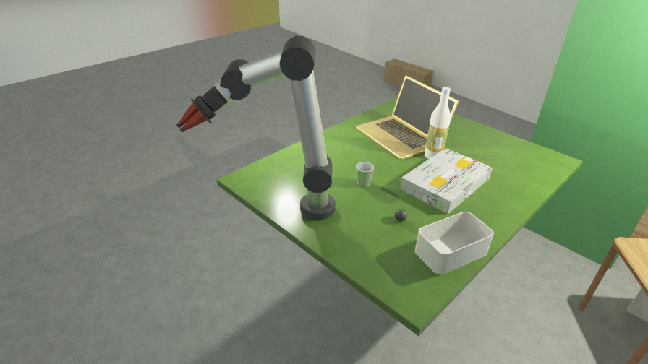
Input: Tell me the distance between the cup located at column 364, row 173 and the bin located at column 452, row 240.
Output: about 0.39 metres
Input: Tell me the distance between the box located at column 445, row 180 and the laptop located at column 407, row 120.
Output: about 0.53 metres
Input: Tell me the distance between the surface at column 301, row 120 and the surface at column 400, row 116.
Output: about 0.90 metres
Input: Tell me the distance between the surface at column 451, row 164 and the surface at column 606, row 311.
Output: about 1.23 metres
